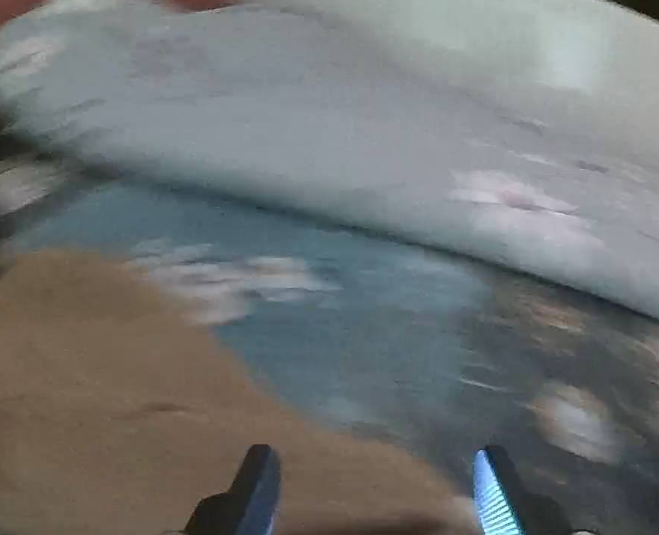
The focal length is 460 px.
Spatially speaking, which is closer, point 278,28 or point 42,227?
point 42,227

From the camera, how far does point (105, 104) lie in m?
0.744

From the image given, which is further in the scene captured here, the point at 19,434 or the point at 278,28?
the point at 278,28

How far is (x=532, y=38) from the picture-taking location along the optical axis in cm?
141.7

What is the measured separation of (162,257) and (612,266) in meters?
0.523

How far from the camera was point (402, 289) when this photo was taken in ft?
1.535

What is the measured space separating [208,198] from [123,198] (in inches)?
5.10

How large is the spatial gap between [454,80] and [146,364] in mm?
1619

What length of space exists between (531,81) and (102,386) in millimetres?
1684

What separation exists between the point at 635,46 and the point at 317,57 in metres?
1.130

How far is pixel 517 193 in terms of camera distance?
0.604m

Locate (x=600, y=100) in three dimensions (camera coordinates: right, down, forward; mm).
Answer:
(963, -657, 1405)

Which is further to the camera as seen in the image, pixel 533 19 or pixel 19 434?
pixel 533 19

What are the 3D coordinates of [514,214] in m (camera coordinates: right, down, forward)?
(0.223, -0.070, 0.529)

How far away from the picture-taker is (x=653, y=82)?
128.1cm

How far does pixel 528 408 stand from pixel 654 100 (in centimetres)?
159.8

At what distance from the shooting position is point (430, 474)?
0.275 meters

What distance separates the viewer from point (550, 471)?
0.279m

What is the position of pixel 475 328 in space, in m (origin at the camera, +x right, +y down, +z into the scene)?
(0.139, 0.056, 0.421)

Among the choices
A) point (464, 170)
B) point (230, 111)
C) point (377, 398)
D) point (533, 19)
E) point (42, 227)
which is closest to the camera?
point (377, 398)

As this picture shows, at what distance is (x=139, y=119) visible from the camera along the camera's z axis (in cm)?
72.8

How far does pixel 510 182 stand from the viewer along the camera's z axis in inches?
24.82

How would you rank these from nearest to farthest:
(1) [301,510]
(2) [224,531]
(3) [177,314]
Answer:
(2) [224,531] < (1) [301,510] < (3) [177,314]
